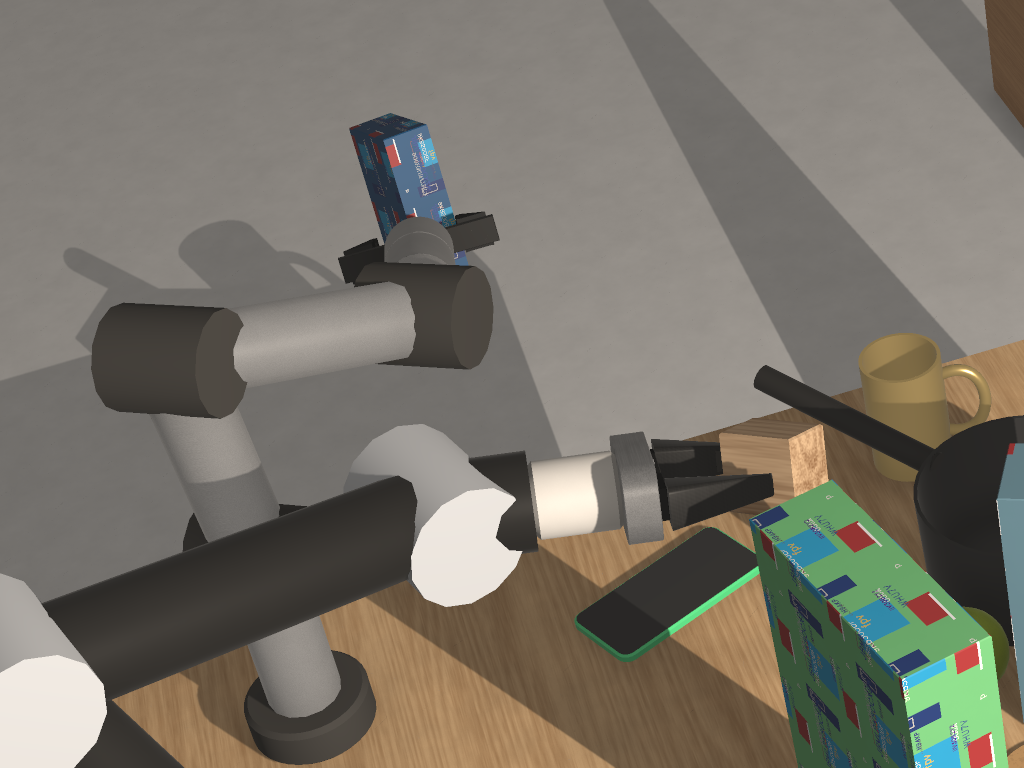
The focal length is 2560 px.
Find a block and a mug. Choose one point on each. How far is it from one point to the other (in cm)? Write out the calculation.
Block: at (776, 456), depth ~ 178.7 cm
Mug: at (913, 394), depth ~ 209.5 cm
Gap across the image ~ 15.0 cm
Depth gap = 209.5 - 178.7 = 30.8 cm
Straight-line distance = sqrt(gap across the image**2 + depth gap**2) = sqrt(15.0**2 + 30.8**2) = 34.3 cm
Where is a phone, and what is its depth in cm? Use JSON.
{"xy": [668, 594], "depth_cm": 208.8}
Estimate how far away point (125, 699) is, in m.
2.14
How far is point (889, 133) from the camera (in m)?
3.91
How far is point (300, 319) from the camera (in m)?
1.86
